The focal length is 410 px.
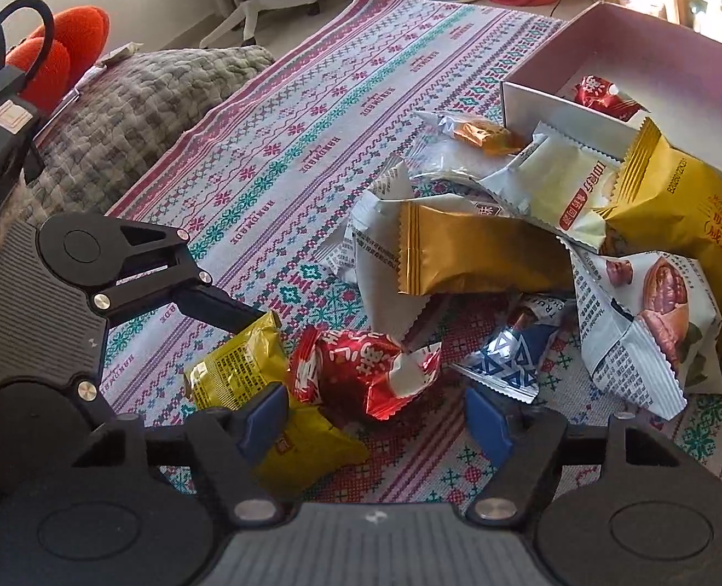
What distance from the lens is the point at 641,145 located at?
145 millimetres

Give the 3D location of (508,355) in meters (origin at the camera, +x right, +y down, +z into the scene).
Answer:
(0.059, 0.025, 0.154)

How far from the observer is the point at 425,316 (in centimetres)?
19.1

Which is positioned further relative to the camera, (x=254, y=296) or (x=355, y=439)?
(x=254, y=296)

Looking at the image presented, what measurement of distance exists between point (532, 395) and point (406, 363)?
2.01 inches

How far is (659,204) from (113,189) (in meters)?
0.480

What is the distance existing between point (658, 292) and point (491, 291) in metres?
0.070

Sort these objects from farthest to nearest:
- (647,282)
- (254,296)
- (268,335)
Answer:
(254,296) → (268,335) → (647,282)

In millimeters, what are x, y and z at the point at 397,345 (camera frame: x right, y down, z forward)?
(15, 21, 165)

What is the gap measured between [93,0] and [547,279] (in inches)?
92.43

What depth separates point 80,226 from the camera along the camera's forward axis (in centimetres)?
14.5

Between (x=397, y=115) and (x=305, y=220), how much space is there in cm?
11.4

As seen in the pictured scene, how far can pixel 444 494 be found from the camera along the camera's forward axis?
0.145 meters

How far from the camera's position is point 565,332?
165mm

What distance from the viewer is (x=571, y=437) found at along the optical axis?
8.0 cm

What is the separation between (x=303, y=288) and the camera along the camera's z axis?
0.229 metres

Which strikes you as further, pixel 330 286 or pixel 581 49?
pixel 581 49

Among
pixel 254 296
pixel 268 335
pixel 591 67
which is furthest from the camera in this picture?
pixel 591 67

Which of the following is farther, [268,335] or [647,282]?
[268,335]

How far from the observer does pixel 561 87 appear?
0.832 ft

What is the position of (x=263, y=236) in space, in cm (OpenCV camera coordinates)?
(-6.4, -3.7, 26.1)

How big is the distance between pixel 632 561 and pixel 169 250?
204mm

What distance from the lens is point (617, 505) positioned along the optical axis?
1.93 inches
